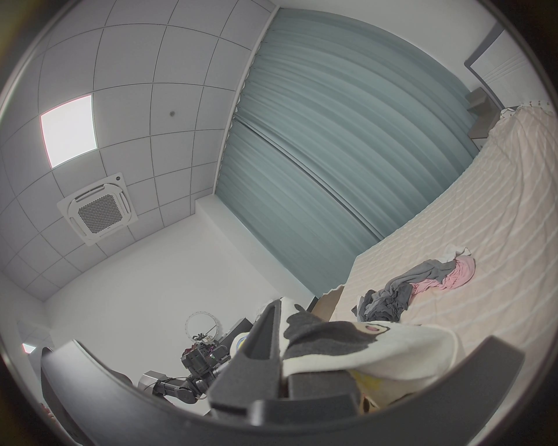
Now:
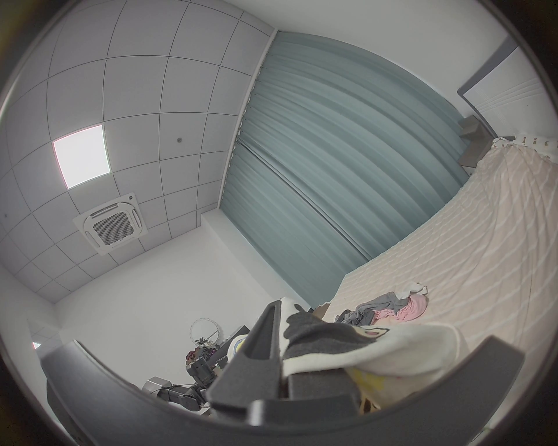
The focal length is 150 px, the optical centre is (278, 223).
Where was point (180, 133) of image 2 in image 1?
[174, 106]
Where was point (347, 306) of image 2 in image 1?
[369, 286]
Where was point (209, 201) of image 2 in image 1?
[204, 186]
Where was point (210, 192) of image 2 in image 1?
[205, 176]
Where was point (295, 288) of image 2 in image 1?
[299, 277]
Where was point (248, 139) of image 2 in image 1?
[247, 116]
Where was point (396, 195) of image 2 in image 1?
[409, 167]
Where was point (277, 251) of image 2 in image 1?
[278, 237]
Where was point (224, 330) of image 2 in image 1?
[223, 324]
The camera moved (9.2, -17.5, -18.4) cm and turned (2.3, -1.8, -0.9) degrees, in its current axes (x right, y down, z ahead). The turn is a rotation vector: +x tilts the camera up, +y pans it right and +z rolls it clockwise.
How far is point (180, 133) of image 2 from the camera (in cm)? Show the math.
Same point in image 1: (174, 106)
Lens distortion: too large to triangulate
Depth ≈ 147.5 cm
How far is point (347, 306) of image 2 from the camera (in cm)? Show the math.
Same point in image 1: (369, 286)
Lens distortion: too large to triangulate
Depth ≈ 103.9 cm
